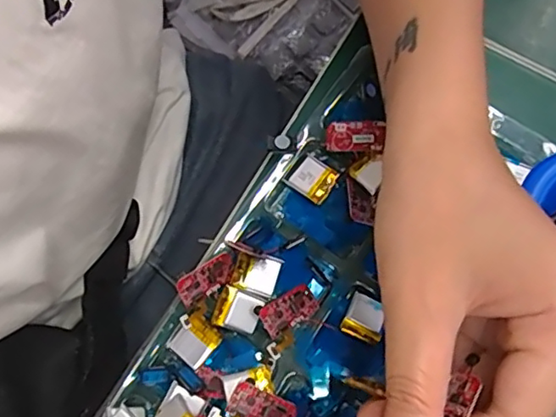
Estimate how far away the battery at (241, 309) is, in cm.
26.4
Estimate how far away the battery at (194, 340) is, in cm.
26.4
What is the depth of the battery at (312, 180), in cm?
28.2
